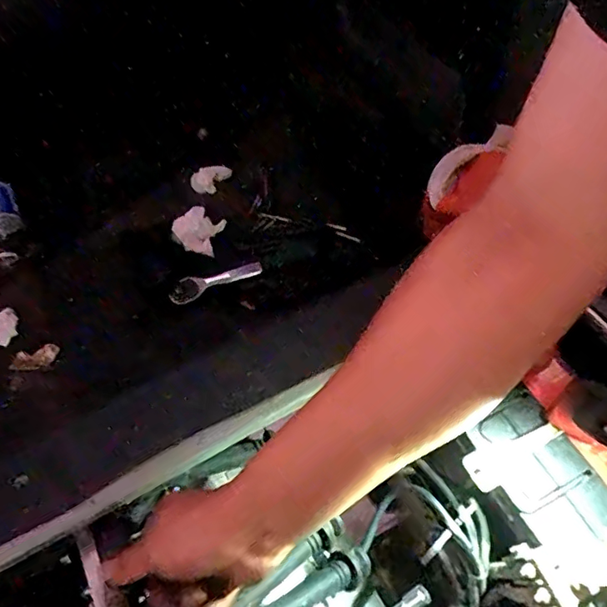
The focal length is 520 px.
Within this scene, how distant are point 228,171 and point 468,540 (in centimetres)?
58.9

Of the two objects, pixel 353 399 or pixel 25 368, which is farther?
pixel 25 368

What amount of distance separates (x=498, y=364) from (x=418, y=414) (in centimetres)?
5.7

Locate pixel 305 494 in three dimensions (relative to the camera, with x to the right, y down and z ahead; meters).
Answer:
(0.001, 0.119, 0.326)

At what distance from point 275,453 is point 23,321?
0.506 meters

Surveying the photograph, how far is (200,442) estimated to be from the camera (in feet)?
1.427

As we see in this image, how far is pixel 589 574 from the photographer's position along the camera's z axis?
37.3 centimetres

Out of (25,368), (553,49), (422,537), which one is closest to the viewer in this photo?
(553,49)

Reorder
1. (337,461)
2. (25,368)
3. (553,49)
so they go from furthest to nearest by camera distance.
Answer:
(25,368) > (337,461) > (553,49)

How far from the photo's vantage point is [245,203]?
0.750 meters

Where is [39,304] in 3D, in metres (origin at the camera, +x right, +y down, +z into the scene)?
(-0.358, 0.002, 0.710)

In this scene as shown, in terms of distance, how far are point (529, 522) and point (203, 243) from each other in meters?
0.498

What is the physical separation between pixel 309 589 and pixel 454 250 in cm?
30.5

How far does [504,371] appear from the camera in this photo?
316mm

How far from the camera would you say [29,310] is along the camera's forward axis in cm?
69.7

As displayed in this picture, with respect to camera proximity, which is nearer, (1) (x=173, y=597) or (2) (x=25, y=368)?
(1) (x=173, y=597)

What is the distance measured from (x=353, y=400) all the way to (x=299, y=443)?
4.4 cm

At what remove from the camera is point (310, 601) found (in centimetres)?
42.1

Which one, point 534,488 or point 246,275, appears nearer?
point 534,488

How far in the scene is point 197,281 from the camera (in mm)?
656

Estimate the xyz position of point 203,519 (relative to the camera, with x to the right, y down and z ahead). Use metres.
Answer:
(-0.066, 0.141, 0.344)

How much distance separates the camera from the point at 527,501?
418mm

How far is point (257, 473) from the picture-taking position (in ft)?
1.115
